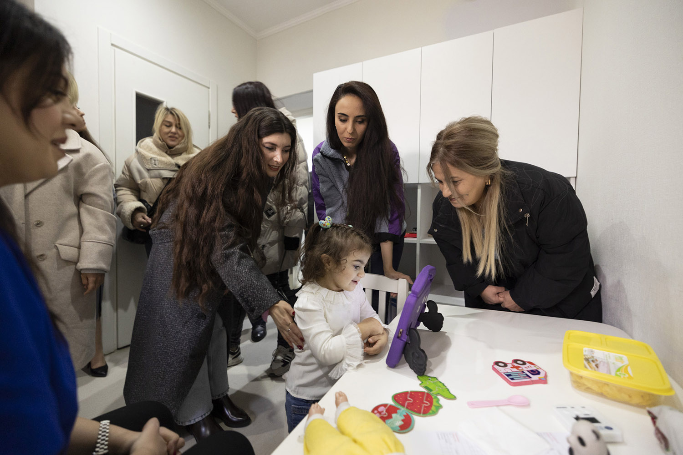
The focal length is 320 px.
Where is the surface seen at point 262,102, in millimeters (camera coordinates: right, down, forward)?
(-474, -752, 1947)

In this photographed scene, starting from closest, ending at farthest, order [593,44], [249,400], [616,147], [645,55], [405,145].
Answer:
[645,55] → [616,147] → [593,44] → [249,400] → [405,145]

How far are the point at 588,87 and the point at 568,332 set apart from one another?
49.7 inches

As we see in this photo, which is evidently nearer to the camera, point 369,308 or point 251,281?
point 251,281

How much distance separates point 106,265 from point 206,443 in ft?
4.25

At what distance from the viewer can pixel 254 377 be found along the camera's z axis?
1984 mm

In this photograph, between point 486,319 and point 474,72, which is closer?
point 486,319

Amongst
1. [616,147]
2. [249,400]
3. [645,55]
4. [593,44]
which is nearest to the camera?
[645,55]

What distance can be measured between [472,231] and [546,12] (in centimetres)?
182

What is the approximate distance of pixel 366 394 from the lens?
0.67 metres

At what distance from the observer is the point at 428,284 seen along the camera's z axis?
901 mm

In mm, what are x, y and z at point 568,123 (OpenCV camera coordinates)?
(1174, -539, 1677)

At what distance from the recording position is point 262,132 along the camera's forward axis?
48.8 inches

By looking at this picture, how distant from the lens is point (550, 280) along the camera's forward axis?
1182 mm

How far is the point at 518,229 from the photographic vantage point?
1.22m

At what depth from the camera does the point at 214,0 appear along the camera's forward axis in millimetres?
2891

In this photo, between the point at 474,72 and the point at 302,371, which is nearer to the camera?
the point at 302,371

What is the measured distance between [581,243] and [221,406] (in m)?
1.68

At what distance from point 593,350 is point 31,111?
112 cm

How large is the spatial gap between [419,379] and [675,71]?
36.3 inches

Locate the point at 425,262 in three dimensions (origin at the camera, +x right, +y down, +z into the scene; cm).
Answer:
(60, 25, 230)

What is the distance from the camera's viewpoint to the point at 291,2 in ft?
9.46

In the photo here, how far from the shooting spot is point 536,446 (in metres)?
0.53
